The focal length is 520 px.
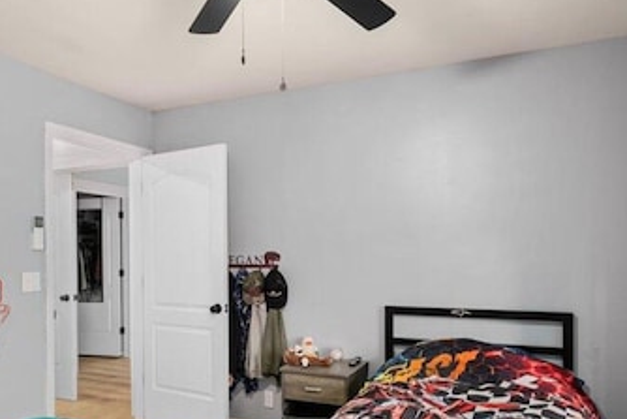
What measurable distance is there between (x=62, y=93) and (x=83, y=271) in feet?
11.2

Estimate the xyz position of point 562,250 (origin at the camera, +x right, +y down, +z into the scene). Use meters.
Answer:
(1.43, 0.25, 2.99)

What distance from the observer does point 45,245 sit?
10.6 ft

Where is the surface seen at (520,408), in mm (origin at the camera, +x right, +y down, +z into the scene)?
(887, 857, 2135)

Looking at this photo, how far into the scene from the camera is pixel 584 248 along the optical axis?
2944mm

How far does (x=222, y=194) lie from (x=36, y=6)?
60.3 inches

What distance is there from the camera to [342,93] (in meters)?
3.66

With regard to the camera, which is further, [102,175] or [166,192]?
[102,175]

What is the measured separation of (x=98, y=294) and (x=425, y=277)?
457cm

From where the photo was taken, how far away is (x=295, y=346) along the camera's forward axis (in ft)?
11.8

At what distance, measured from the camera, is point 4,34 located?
2.88 meters

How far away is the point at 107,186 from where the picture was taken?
19.1 feet

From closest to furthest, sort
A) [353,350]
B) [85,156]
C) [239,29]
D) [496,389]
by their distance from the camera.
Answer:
[496,389], [239,29], [353,350], [85,156]

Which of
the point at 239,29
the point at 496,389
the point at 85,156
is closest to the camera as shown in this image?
the point at 496,389

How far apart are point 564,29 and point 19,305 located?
11.3 feet

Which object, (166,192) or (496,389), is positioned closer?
(496,389)

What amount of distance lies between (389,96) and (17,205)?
2.41 m

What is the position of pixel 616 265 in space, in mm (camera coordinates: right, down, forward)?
(1685, 326, 2871)

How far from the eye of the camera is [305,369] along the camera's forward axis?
125 inches

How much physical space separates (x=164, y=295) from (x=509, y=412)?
266 cm

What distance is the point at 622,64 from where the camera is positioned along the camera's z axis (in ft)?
9.73

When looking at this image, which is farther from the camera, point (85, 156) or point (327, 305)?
point (85, 156)

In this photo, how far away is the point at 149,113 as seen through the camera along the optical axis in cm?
435
